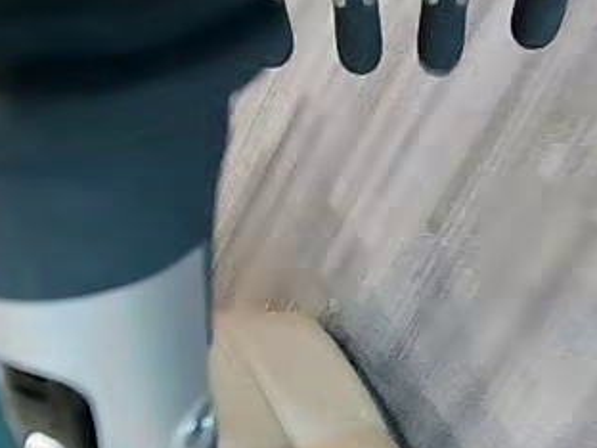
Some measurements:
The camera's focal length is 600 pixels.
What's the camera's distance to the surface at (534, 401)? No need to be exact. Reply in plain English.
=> It's 653 millimetres away.
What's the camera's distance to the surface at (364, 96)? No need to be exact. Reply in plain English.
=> It's 863 millimetres away.
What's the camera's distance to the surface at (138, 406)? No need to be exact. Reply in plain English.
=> It's 78 millimetres away.
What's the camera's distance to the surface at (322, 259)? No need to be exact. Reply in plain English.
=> It's 895 millimetres away.
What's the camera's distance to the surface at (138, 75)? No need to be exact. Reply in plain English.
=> It's 50 millimetres away.
